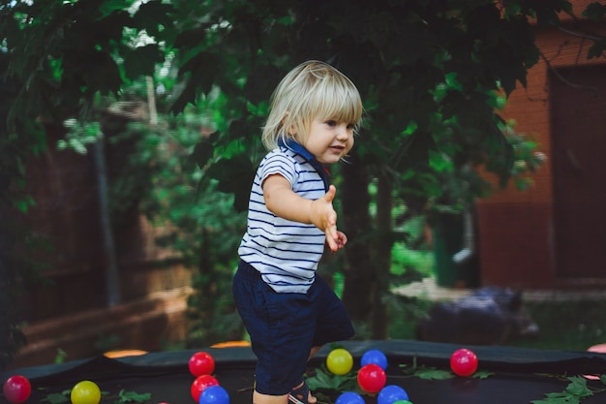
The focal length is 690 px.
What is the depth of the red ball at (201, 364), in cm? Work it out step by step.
Opposite edges: (188, 364), (215, 364)
Physical size ≈ 9.1 cm
Size in pixels = 215 - 188 = 27 px
Distance from the camera = focal length · physical size / size in pixels = 690 · 9.1 / 27 = 232.6 cm
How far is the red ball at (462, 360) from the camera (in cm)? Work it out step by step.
Opposite edges: (463, 348), (463, 377)
Physical size ≈ 9.1 cm
Size in pixels = 377 - 348 = 29 px
Distance from the camera = focal length · physical size / size in pixels = 690 · 9.1 / 29 = 216.5 cm
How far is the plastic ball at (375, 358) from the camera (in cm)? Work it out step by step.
Opposite edges: (360, 360), (387, 360)
Physical size ≈ 8.9 cm
Size in pixels = 387 - 360 = 27 px
Distance from the camera = focal length · physical size / size in pixels = 690 · 8.9 / 27 = 227.4 cm
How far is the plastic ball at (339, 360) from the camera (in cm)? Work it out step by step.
Opposite edges: (339, 348), (339, 375)
Physical size ≈ 8.9 cm
Size in pixels = 375 - 348 = 27 px
Distance from the camera = focal length · physical size / size in pixels = 690 · 8.9 / 27 = 227.4 cm
